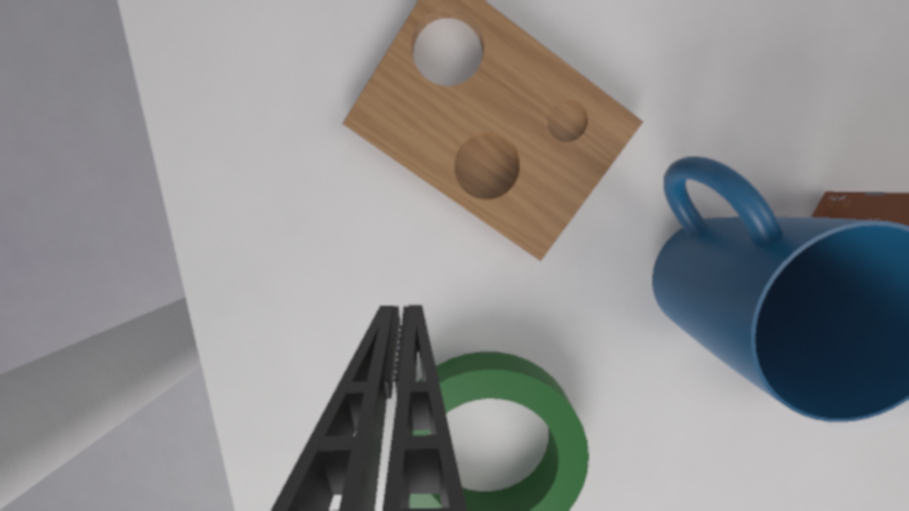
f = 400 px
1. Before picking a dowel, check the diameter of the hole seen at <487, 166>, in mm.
34
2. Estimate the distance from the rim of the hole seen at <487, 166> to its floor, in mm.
11
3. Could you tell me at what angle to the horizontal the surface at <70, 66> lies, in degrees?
0
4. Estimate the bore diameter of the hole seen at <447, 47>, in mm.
36
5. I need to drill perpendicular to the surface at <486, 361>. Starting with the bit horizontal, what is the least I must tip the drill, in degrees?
0
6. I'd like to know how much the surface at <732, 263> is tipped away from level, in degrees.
88
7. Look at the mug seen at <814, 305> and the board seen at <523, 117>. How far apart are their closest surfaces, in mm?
25
